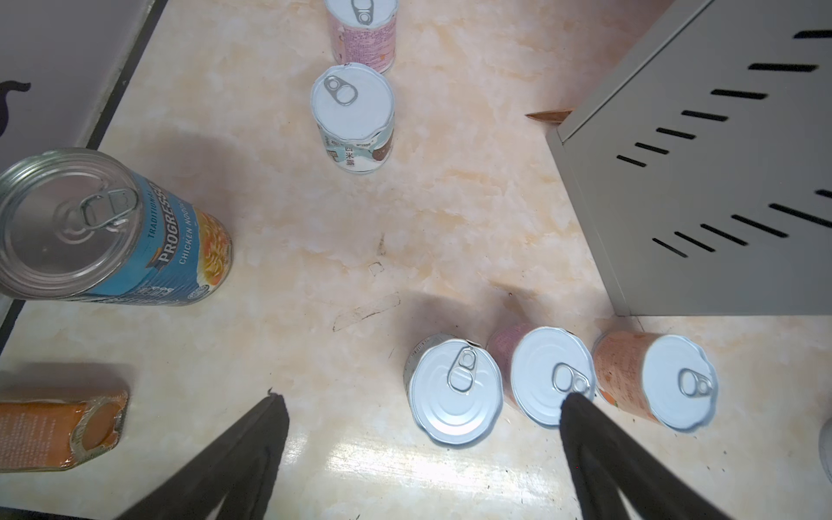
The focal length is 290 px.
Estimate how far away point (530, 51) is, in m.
0.377
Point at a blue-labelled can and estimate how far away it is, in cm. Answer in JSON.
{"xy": [353, 103], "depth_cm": 26.3}
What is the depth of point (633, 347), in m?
0.265
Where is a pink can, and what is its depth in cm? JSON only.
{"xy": [362, 20], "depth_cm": 28.2}
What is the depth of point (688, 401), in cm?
24.7
